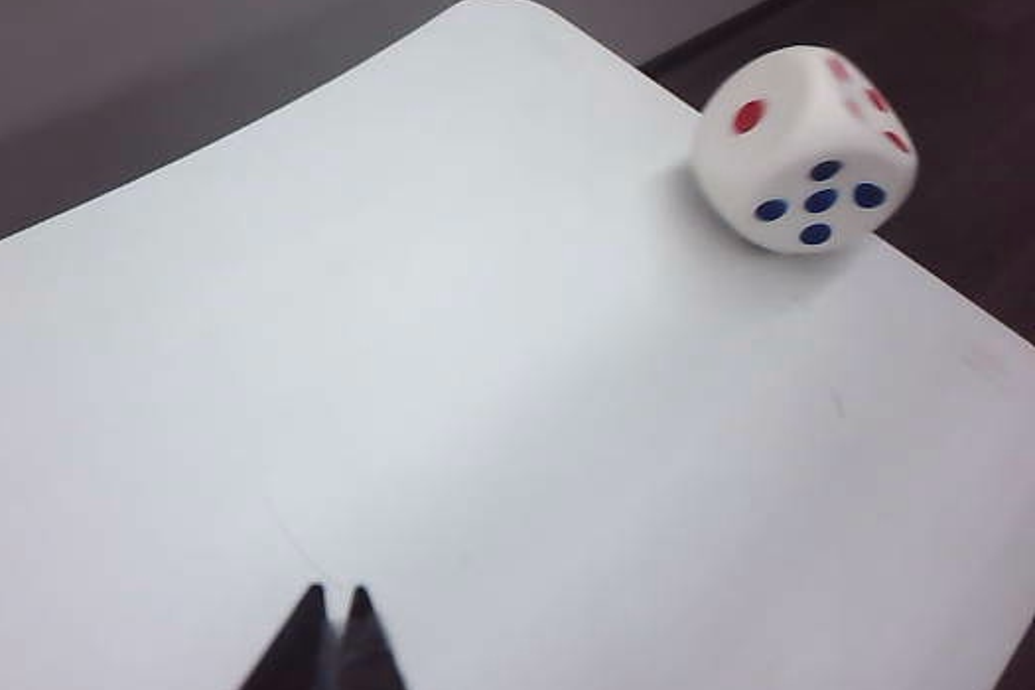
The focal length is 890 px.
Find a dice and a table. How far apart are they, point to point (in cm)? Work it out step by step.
Dice: at (803, 146), depth ≈ 43.1 cm
Table: at (367, 381), depth ≈ 41.3 cm
Offset in the image plane ≈ 23.6 cm
Depth offset = 43.1 − 41.3 = 1.8 cm
Distance = √(offset in the image plane² + depth offset²) = √(23.6² + 1.8²) = 23.7 cm
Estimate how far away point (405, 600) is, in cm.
34.9
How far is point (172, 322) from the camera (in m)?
0.42
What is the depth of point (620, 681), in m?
0.34
